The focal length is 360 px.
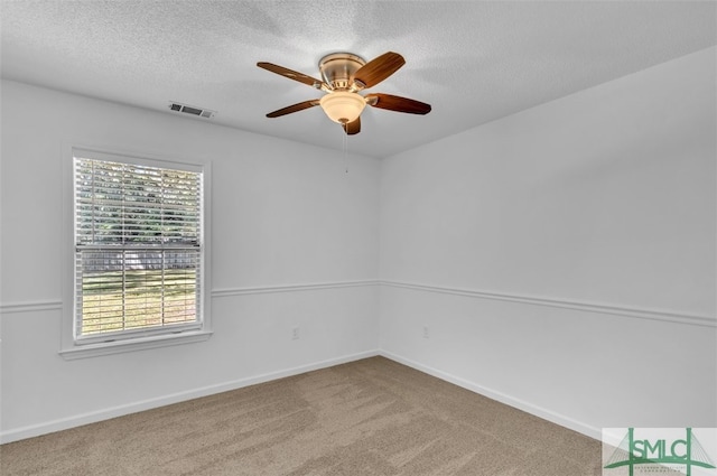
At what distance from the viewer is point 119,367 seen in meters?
2.85

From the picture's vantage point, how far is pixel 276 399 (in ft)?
10.3

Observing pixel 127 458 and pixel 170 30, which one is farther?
pixel 127 458

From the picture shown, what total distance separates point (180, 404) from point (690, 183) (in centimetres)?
405

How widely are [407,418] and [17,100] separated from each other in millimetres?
3689

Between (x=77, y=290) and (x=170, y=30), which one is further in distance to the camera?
(x=77, y=290)

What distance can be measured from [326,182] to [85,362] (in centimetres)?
272

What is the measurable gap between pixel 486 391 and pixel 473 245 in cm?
133

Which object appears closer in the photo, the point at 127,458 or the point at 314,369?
the point at 127,458

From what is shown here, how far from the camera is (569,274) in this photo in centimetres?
271

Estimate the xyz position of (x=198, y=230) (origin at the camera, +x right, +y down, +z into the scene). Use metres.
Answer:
(-1.47, -0.07, 3.27)

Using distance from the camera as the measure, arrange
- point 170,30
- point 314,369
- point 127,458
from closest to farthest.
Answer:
point 170,30
point 127,458
point 314,369

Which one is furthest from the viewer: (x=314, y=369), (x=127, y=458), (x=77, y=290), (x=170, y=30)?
(x=314, y=369)

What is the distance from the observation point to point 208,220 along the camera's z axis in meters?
3.28

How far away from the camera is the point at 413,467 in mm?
2193

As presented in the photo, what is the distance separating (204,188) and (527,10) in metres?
2.79

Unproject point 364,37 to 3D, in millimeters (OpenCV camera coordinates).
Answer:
(33, -1089, 1930)

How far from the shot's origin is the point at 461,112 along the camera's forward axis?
303cm

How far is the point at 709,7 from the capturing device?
5.64ft

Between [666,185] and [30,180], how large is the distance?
431cm

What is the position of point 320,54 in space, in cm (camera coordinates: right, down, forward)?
(-22, -109, 211)

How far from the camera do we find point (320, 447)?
2.40 metres

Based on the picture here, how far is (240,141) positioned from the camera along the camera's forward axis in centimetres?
347
